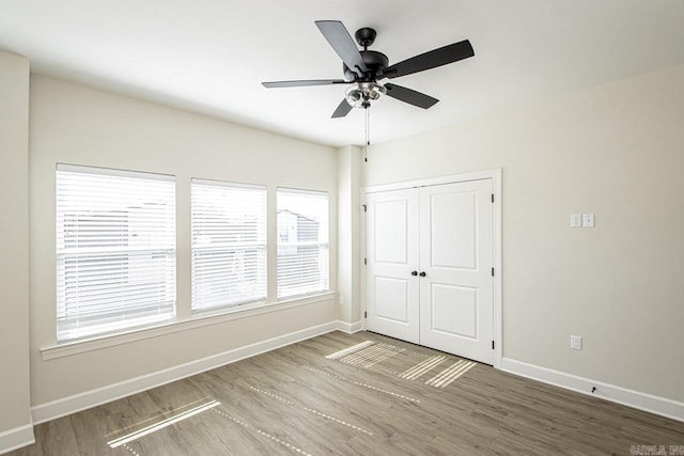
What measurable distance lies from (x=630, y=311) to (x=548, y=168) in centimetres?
141

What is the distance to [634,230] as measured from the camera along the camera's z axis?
9.23 feet

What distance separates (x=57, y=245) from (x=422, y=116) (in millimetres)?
3599

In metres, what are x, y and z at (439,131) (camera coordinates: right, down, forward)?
(1.19, -1.17, 4.10)

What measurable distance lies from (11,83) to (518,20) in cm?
340

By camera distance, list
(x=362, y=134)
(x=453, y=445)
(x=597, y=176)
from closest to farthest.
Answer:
(x=453, y=445) < (x=597, y=176) < (x=362, y=134)

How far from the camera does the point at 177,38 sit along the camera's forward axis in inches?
86.7

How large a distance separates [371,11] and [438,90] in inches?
49.7

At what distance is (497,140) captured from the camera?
3615 millimetres

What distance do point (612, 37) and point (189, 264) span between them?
12.9ft

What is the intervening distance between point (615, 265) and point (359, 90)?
265 cm

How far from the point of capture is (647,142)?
9.05ft

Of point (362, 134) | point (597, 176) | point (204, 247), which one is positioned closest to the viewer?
point (597, 176)

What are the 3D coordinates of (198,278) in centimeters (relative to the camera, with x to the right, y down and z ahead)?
(-152, 53, 358)

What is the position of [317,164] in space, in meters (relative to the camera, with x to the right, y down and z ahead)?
(-0.34, -0.90, 4.80)

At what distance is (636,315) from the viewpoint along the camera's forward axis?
2.81 metres

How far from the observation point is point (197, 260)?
11.7 feet

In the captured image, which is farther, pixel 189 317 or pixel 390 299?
pixel 390 299

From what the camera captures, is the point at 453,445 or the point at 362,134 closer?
the point at 453,445

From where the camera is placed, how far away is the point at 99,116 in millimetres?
2955

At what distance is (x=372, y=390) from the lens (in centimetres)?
313

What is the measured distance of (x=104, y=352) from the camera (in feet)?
9.63

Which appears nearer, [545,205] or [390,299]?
[545,205]
